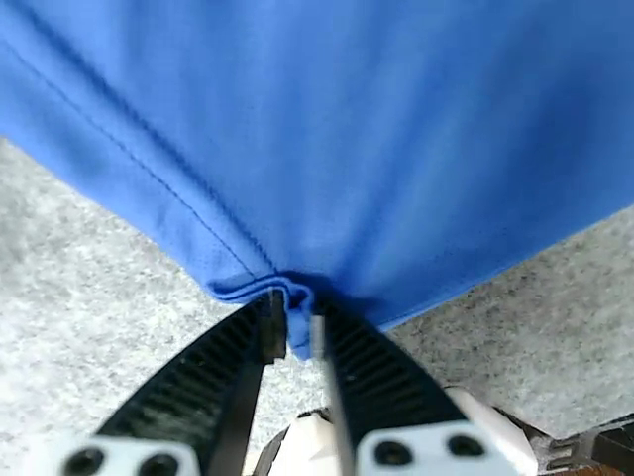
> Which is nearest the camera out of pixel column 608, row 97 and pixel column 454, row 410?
pixel column 454, row 410
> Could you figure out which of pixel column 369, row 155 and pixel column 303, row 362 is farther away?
pixel column 303, row 362
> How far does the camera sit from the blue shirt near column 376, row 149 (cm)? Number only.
11.5
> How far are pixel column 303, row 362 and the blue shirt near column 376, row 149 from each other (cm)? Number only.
7.8
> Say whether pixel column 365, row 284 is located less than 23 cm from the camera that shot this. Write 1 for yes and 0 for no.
1
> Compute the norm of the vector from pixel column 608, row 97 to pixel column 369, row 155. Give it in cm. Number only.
5.8
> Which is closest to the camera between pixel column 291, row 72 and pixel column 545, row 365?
pixel column 291, row 72
